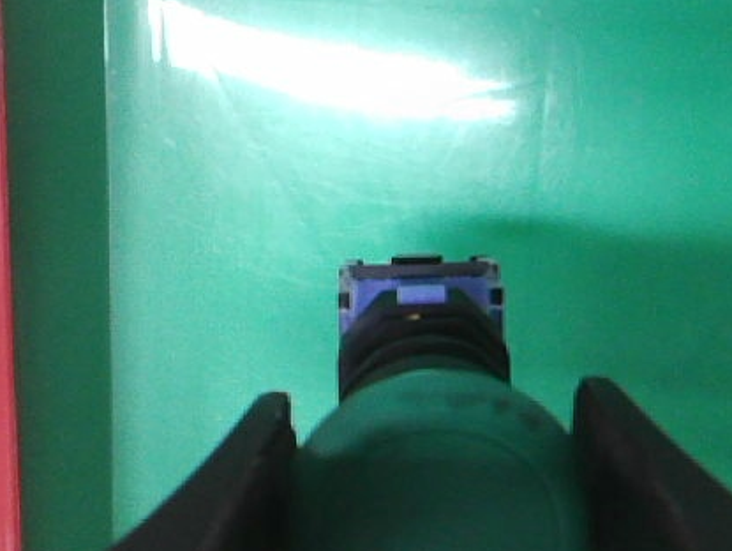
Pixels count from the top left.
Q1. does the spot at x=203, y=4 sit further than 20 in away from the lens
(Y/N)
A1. N

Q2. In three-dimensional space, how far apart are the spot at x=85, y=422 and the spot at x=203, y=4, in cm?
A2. approximately 11 cm

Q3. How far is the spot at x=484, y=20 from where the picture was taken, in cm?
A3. approximately 19 cm

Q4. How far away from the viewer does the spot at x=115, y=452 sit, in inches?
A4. approximately 9 in

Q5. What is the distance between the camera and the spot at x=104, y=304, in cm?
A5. approximately 22 cm

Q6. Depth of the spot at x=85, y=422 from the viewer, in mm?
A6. approximately 225 mm

